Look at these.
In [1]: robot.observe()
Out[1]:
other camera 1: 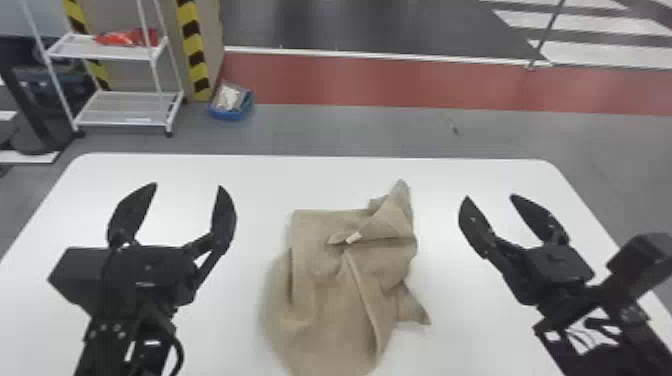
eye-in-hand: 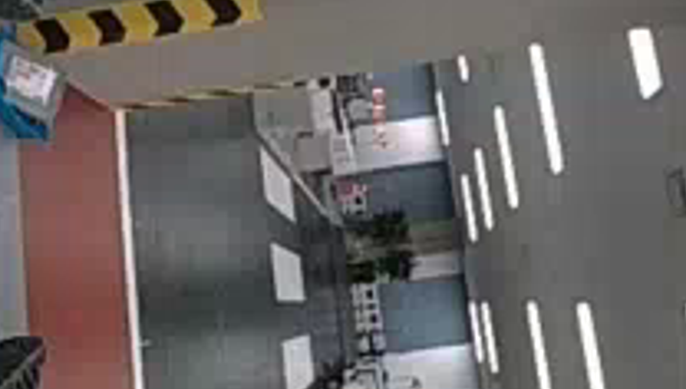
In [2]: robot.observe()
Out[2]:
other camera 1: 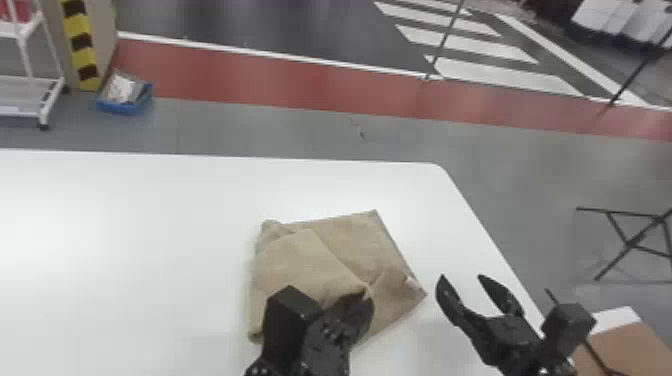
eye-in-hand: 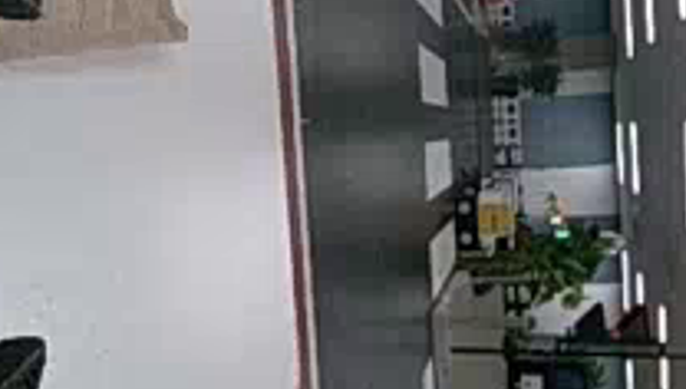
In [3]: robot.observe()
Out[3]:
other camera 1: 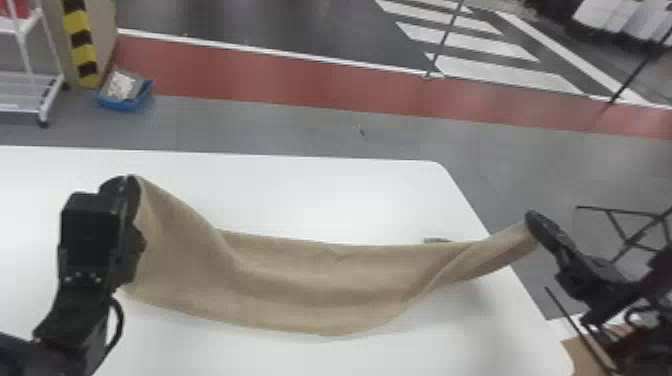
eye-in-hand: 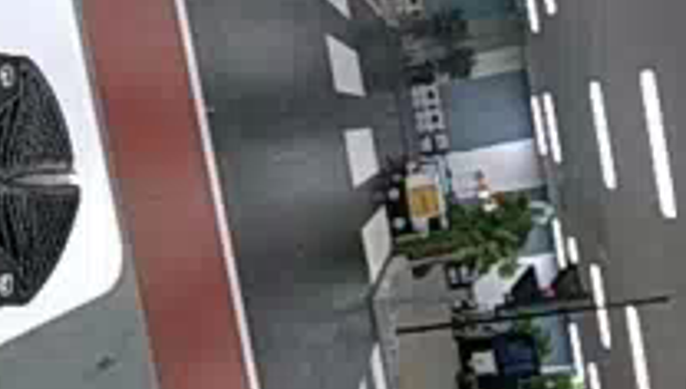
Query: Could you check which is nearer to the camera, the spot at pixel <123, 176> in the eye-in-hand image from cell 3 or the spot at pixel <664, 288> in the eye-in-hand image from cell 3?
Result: The spot at pixel <123, 176> in the eye-in-hand image from cell 3, it seems.
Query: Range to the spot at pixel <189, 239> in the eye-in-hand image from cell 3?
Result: Its depth is about 281 centimeters.
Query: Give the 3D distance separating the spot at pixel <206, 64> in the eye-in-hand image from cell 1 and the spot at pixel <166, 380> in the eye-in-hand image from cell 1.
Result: Estimated: 158 centimeters.
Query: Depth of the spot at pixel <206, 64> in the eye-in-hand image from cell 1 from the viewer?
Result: Roughly 261 centimeters.
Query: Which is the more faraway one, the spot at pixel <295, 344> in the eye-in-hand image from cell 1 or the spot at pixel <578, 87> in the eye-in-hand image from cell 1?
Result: The spot at pixel <295, 344> in the eye-in-hand image from cell 1, it's more distant.
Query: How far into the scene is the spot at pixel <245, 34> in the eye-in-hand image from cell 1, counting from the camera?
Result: It's roughly 239 centimeters from the lens.
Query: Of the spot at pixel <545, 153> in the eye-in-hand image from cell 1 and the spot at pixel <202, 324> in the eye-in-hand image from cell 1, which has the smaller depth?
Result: the spot at pixel <202, 324> in the eye-in-hand image from cell 1
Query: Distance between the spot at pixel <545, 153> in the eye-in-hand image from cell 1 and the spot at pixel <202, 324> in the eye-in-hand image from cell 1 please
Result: Just about 422 centimeters.
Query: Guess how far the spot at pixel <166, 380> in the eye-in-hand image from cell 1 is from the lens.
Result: The spot at pixel <166, 380> in the eye-in-hand image from cell 1 sits about 336 centimeters away.
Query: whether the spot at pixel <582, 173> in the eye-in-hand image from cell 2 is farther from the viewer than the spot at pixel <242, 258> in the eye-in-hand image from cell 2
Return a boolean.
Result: true
